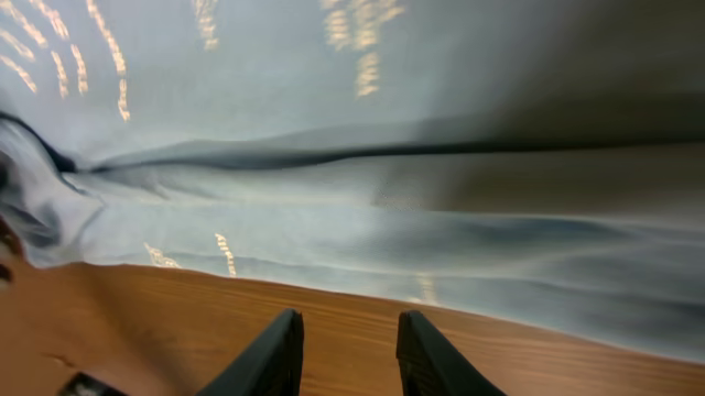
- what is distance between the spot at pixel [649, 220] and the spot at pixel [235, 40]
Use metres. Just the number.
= 0.149
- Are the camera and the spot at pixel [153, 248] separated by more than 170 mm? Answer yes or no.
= yes
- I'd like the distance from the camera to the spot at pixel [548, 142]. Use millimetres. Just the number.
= 107
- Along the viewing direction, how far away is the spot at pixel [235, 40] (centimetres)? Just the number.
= 13.6
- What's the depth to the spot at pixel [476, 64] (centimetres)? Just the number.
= 10.3
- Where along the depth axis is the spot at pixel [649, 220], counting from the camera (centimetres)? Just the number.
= 9.9
